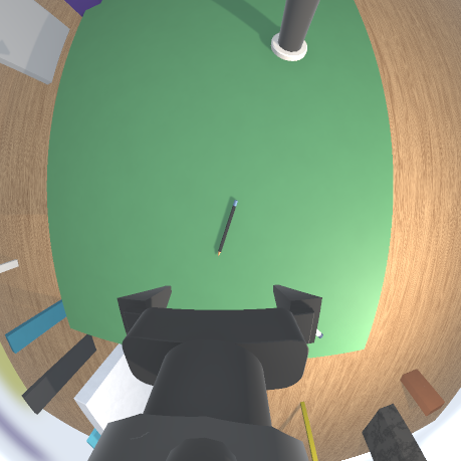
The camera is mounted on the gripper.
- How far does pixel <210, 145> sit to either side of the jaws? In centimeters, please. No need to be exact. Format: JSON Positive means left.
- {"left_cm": 4}
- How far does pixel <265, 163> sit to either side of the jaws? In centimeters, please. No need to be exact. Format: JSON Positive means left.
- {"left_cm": -8}
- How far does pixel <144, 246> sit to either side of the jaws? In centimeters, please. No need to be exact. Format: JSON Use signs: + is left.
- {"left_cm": 20}
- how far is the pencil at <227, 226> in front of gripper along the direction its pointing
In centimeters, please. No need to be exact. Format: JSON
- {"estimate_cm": 30}
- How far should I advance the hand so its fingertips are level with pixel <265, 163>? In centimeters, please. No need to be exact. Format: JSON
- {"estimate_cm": 30}
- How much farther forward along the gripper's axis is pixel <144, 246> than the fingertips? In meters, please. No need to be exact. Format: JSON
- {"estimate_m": 0.32}
